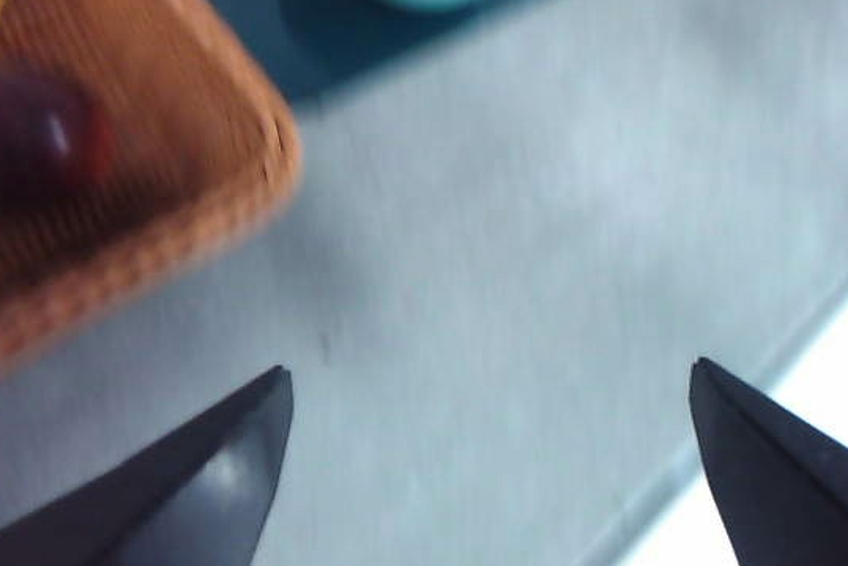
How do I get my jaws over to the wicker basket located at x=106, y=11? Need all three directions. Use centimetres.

Left by 17 centimetres, up by 4 centimetres, forward by 22 centimetres

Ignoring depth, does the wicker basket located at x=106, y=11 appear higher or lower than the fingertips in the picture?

Higher

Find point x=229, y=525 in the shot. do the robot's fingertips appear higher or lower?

Higher

